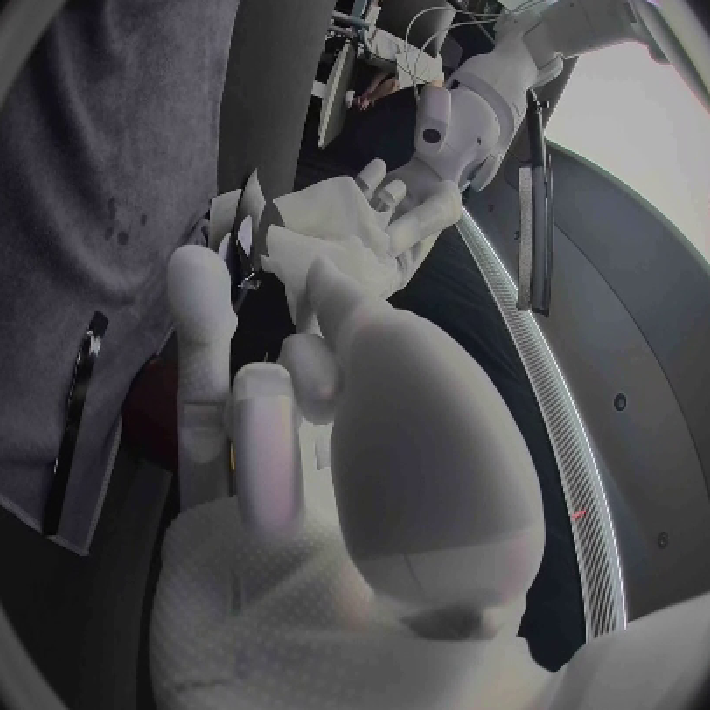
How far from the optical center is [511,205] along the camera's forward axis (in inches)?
58.96

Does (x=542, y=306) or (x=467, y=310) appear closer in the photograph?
(x=542, y=306)

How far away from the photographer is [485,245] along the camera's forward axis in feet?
5.674

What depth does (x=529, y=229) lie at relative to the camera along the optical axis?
0.546 m

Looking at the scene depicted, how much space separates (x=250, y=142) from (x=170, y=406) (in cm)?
31.4

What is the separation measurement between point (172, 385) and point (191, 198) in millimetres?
151

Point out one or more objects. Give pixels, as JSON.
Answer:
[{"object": "thin dark strip", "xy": [74, 427]}]

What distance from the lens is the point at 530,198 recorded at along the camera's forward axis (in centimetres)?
51.6

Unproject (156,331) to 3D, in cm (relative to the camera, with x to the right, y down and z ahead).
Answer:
(-19.1, -1.9, 17.8)

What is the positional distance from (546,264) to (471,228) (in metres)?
1.682

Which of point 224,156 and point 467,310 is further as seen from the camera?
point 467,310

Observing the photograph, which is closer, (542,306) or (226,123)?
(226,123)

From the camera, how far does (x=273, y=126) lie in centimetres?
33.1

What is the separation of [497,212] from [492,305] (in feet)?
2.329

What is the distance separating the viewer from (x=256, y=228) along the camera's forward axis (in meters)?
0.411

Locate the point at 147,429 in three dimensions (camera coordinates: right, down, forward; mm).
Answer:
(-173, 49, 146)

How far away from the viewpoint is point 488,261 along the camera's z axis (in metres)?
1.682

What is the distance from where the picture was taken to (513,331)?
1383 mm
